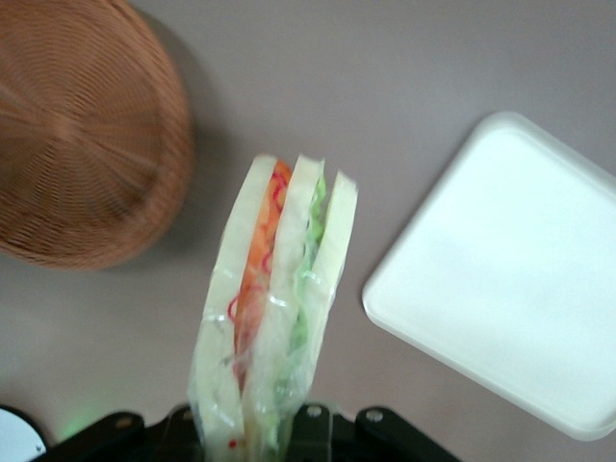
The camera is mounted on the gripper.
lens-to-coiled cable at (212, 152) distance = Can't see any coiled cable.
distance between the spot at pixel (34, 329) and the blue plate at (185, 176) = Blue plate not found.
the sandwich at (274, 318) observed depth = 12 centimetres.
